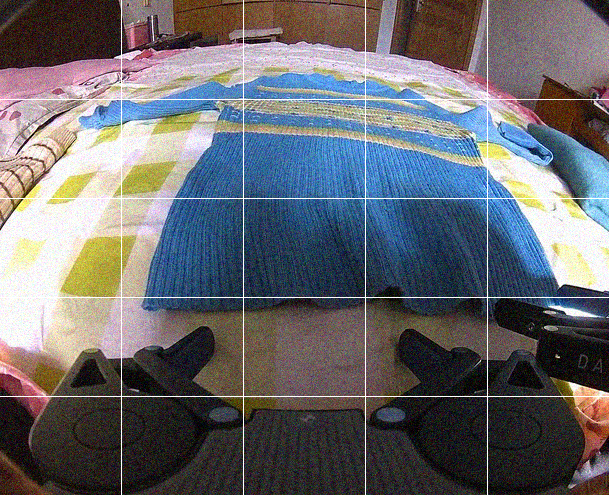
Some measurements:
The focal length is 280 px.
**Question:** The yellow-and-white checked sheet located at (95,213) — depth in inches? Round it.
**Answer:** 8

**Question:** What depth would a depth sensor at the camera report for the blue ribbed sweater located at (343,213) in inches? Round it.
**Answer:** 8

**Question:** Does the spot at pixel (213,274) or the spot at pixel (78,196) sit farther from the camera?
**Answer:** spot at pixel (78,196)

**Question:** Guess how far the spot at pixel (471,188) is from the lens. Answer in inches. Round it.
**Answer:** 10

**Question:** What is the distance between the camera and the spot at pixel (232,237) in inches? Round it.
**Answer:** 7

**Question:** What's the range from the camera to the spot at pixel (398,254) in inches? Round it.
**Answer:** 7

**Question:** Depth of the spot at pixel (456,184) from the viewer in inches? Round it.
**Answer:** 10

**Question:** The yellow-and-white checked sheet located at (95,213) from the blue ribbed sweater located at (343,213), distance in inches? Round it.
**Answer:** 9

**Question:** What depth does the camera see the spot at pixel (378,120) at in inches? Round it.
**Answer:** 13

